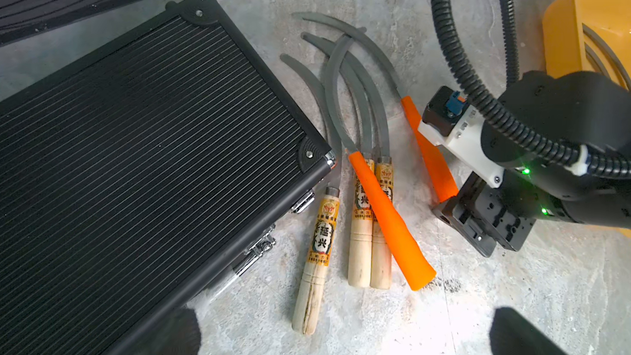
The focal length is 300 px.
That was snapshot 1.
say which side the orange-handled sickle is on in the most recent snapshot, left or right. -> Right
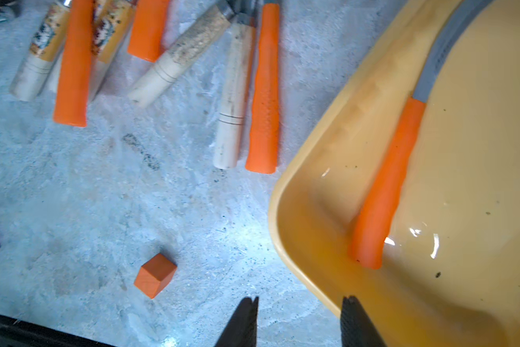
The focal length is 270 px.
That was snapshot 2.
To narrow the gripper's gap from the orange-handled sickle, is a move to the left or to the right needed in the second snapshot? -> Left
